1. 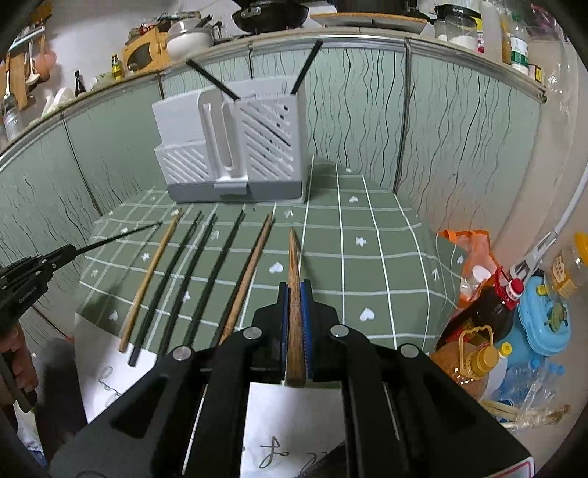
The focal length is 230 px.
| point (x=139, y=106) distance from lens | 0.626 meters |
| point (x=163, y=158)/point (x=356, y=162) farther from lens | Point (x=356, y=162) |
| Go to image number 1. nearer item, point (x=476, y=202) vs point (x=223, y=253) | Point (x=223, y=253) |
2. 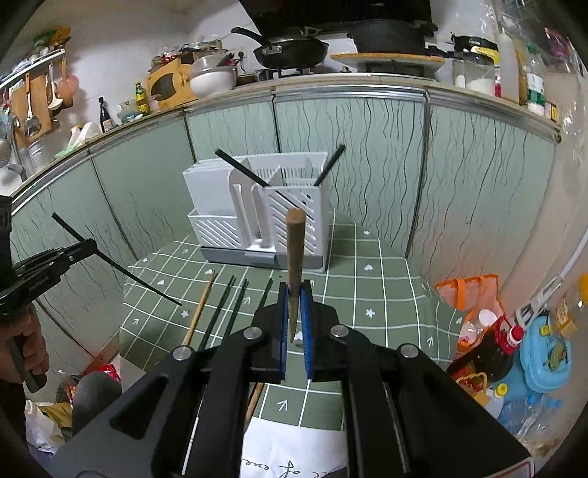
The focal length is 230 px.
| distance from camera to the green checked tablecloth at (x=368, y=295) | 0.336 meters |
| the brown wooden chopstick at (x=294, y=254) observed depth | 0.092 meters |
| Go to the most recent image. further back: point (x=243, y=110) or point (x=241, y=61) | Point (x=241, y=61) |
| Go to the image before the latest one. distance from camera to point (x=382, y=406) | 0.044 meters |
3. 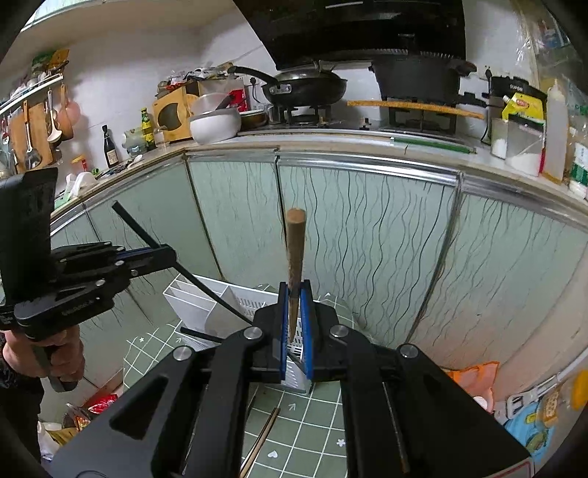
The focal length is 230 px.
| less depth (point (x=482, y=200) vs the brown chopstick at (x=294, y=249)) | The brown chopstick at (x=294, y=249) |
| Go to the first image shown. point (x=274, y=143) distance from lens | 0.281 meters |
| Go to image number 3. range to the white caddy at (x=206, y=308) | 0.294 meters |
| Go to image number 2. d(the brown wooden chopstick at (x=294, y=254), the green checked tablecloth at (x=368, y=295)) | 0.285 meters |
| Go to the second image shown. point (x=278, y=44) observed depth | 0.619 meters |
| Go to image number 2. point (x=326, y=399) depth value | 0.215 meters |
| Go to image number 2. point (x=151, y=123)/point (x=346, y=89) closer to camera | Point (x=346, y=89) |
